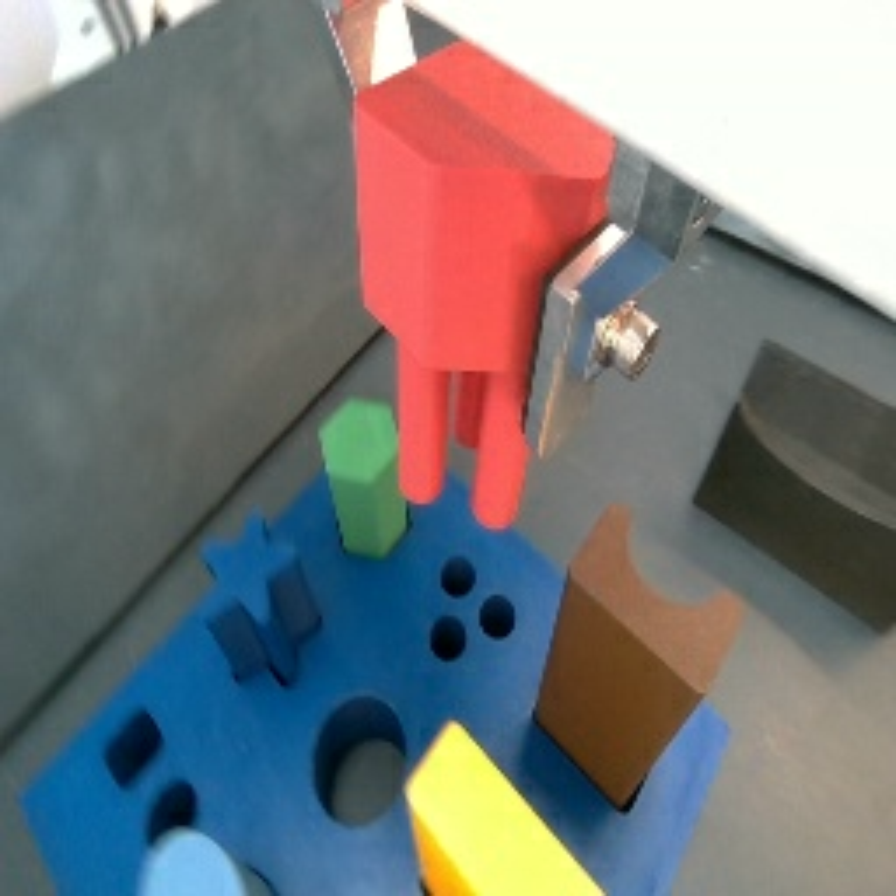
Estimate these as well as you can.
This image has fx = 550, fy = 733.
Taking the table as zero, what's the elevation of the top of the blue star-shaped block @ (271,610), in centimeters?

9.9 centimetres

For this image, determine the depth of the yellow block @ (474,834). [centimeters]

14.0 centimetres

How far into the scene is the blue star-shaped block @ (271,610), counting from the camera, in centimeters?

23.0 centimetres

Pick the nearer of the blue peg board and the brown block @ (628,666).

The brown block

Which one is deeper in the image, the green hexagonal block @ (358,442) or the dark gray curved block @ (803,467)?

The dark gray curved block

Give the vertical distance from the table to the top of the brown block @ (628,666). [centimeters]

15.0 centimetres

